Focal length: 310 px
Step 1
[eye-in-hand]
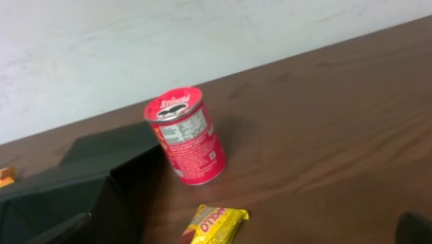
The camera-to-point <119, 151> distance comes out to 479mm.
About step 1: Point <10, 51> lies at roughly 624mm from the camera.
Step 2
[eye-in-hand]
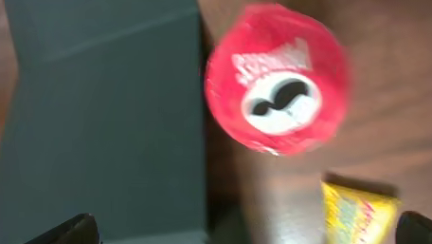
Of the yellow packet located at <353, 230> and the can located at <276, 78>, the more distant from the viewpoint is the yellow packet.
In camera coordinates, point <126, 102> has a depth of 251mm.
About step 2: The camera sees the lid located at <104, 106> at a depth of 259mm.
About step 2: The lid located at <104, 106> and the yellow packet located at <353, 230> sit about 215mm from each other.
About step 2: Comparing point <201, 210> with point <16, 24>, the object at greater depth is point <16, 24>.
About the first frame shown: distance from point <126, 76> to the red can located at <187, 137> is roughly 352mm
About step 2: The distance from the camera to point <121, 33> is 290mm.
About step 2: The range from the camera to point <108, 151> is 237mm.
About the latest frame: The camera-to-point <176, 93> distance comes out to 235mm.
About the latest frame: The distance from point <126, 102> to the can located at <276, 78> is 140mm.
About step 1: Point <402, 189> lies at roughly 278mm from the camera.
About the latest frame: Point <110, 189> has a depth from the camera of 223mm.
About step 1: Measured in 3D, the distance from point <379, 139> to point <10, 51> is 668mm.
